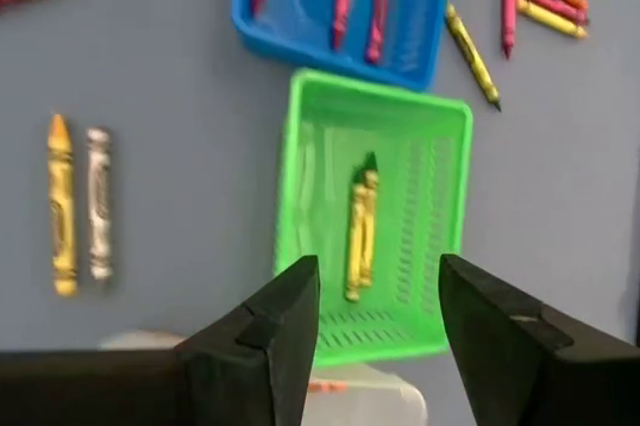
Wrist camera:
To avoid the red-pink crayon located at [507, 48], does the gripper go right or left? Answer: left
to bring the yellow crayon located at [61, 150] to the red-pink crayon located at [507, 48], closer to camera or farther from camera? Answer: farther
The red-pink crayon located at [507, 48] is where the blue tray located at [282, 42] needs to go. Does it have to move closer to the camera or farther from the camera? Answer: farther
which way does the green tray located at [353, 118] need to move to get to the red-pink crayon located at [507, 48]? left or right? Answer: right
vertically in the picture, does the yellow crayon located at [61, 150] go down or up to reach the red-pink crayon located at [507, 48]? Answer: up
